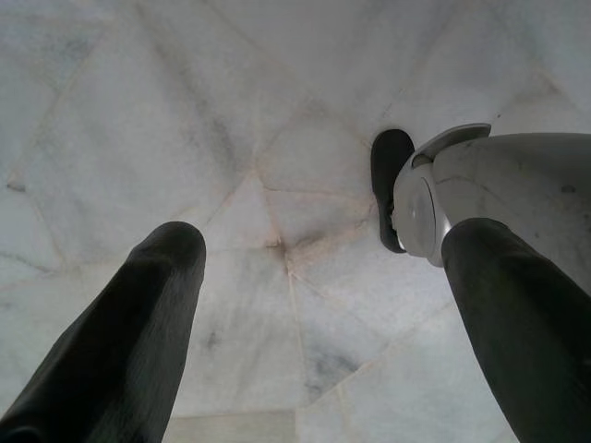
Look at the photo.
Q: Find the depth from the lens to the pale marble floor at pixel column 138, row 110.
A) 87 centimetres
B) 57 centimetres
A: B) 57 centimetres
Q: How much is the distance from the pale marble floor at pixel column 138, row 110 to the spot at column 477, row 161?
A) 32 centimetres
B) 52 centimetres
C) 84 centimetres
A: B) 52 centimetres
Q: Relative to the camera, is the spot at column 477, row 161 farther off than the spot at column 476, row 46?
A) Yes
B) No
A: B) No
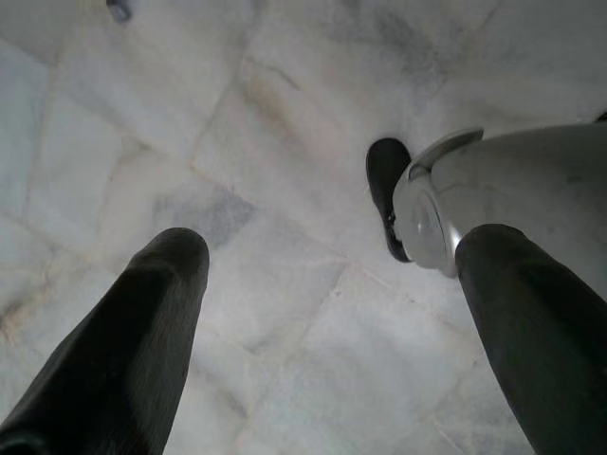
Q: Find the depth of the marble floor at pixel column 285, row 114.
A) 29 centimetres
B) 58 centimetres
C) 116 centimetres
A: B) 58 centimetres
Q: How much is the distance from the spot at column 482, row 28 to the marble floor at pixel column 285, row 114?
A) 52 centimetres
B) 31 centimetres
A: B) 31 centimetres
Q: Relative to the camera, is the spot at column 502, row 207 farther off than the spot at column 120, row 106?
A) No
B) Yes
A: A) No
